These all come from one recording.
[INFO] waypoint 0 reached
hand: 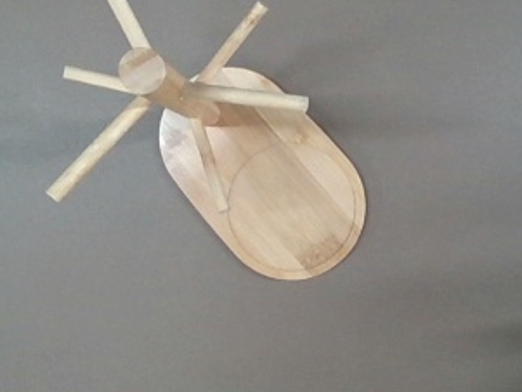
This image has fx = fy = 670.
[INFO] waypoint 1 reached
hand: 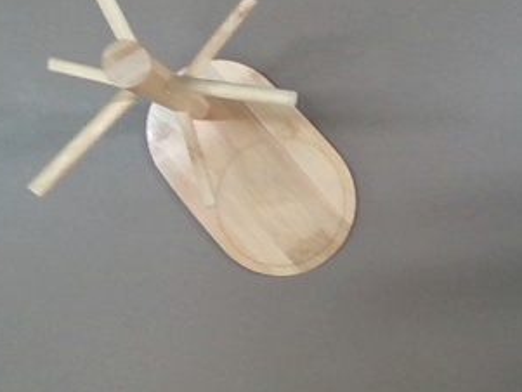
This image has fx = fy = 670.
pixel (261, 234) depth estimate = 0.626 m.
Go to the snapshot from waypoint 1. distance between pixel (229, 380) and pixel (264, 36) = 0.325 m.
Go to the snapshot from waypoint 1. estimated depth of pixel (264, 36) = 0.625 m.
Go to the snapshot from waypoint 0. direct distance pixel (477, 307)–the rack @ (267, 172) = 0.241 m.
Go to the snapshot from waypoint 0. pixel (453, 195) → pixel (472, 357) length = 0.160 m.
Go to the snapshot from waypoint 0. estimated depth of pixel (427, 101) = 0.629 m.
